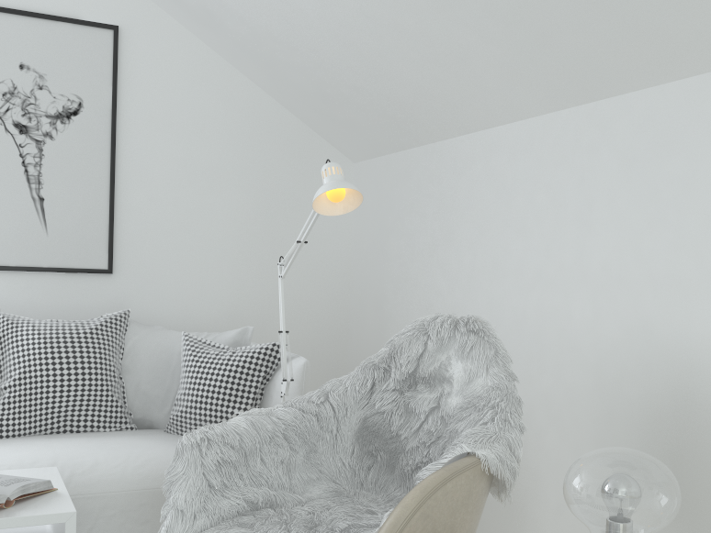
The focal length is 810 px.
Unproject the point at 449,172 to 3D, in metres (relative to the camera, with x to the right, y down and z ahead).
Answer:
(0.37, -0.37, 3.25)

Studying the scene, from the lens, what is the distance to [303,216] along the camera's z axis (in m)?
3.96

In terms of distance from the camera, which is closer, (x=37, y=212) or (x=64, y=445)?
(x=64, y=445)

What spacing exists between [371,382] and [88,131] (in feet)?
6.41

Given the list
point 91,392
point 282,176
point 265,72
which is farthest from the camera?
point 282,176

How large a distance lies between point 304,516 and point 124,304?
1.96 metres

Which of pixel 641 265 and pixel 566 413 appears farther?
pixel 566 413

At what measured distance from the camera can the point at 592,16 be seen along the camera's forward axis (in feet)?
7.14

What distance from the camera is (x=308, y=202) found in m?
3.97

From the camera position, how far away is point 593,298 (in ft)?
8.11

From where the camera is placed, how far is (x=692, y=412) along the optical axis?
2.12 m

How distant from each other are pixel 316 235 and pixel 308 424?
6.26ft

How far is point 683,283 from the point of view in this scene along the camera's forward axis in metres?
2.16

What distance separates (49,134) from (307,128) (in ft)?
3.84

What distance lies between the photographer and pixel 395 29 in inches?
109

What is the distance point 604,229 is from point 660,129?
0.34 m

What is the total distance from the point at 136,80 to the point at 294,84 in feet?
2.27

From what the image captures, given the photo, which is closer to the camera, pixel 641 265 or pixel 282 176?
pixel 641 265

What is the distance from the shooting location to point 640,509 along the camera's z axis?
1.22m

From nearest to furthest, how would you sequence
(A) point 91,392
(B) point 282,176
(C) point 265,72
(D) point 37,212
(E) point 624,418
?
(E) point 624,418
(A) point 91,392
(D) point 37,212
(C) point 265,72
(B) point 282,176

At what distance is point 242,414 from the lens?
2.11 m

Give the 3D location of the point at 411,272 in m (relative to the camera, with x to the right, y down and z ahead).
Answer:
(0.24, 0.02, 3.51)

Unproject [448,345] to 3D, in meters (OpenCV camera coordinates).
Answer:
(0.26, 0.22, 2.22)
